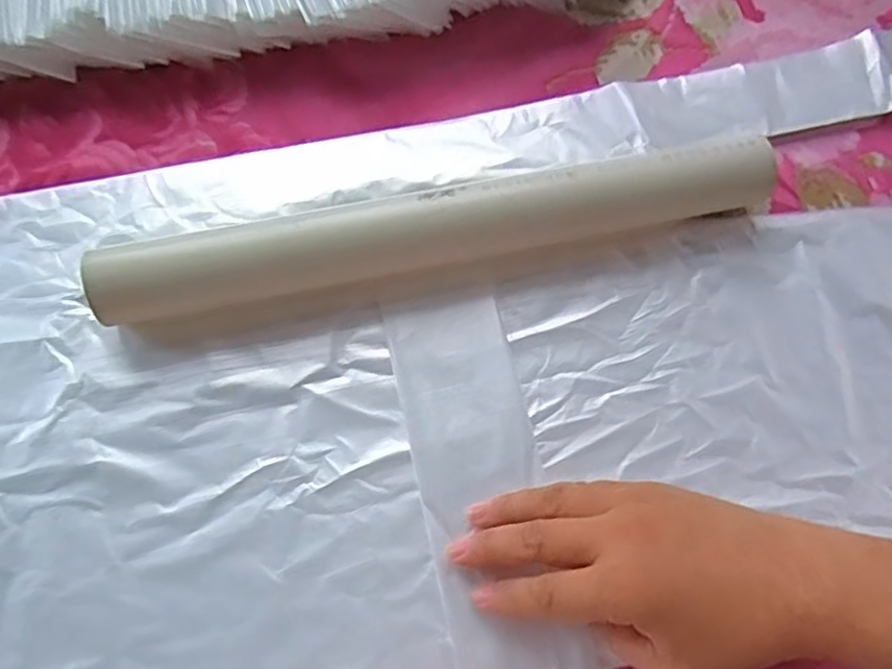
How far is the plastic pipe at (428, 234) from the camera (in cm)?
34.7
